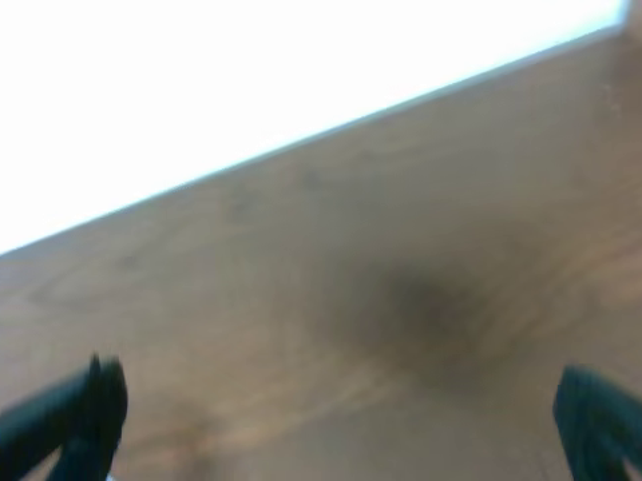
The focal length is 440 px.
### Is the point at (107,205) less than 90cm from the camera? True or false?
True.

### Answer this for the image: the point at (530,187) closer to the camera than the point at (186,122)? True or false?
True.

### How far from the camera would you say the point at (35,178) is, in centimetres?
49.4cm.

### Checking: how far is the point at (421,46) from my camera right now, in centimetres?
50.1cm.

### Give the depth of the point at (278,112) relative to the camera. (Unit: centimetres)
51.4cm.

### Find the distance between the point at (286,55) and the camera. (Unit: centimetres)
46.8cm.

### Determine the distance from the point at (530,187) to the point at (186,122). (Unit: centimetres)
37.3cm.

